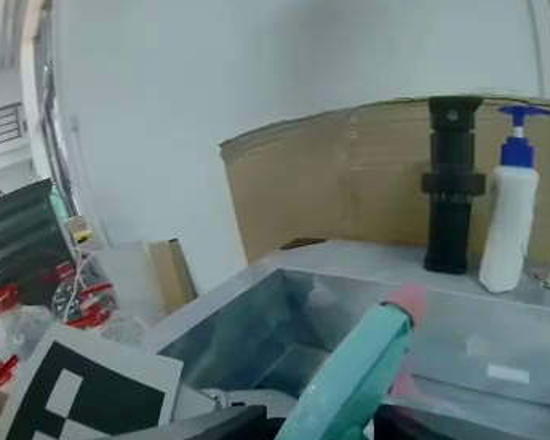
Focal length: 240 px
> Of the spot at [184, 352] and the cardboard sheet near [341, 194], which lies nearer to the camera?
The spot at [184, 352].
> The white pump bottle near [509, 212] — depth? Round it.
15 centimetres.
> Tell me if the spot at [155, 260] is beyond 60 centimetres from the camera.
Yes.
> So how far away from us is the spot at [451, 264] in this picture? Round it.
21 centimetres.
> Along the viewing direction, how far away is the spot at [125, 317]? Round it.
64 centimetres.
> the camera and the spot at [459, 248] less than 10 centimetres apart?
No.
